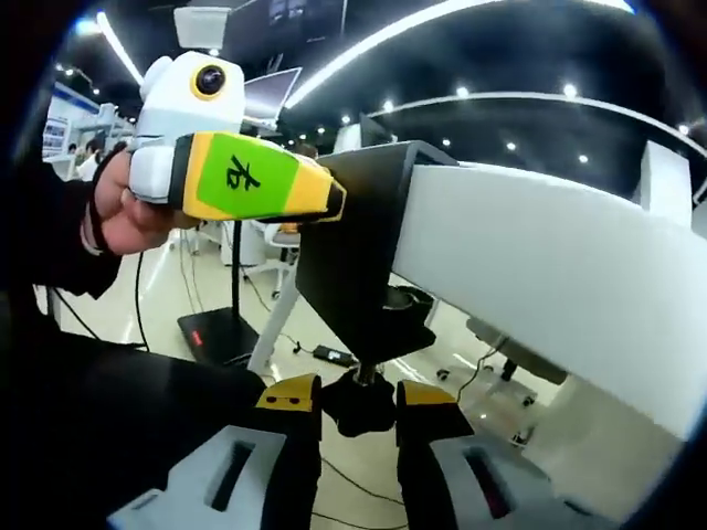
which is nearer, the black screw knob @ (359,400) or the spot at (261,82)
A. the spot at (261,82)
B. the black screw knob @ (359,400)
B
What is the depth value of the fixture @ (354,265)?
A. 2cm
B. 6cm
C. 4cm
B
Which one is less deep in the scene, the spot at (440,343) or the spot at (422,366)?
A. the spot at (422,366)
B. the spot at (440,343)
A
